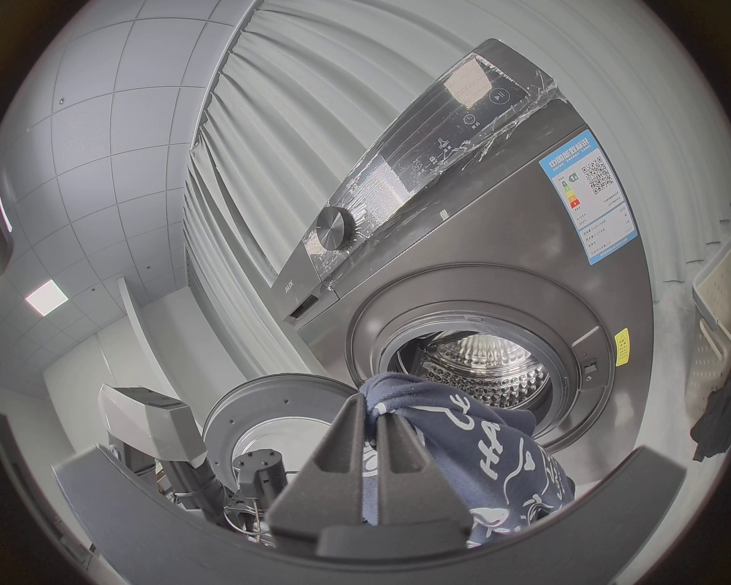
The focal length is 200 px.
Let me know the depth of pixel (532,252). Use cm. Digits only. 15.9
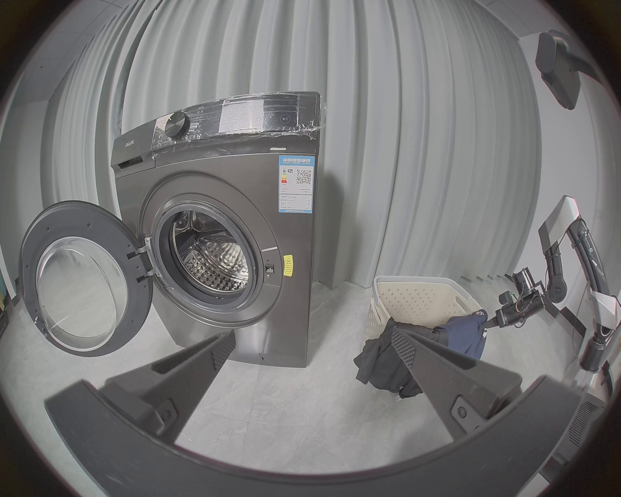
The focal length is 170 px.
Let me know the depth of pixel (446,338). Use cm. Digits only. 36.0
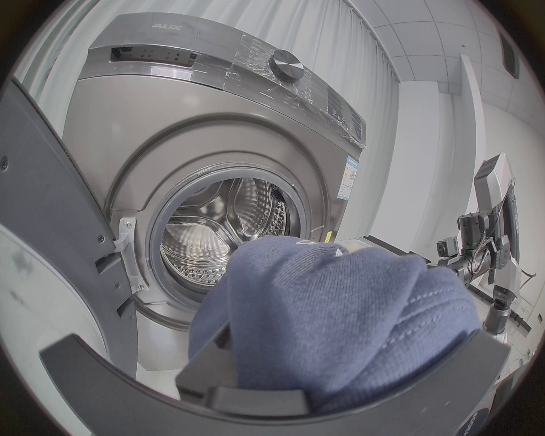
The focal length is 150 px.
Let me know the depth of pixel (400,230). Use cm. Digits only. 180.4
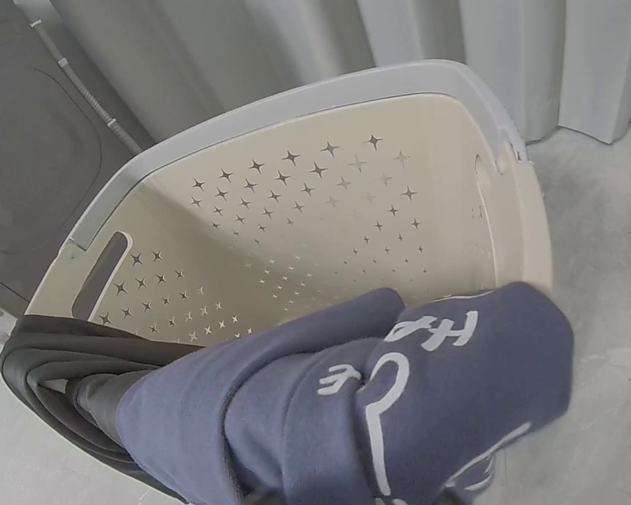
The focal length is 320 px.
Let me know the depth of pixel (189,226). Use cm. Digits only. 40.6
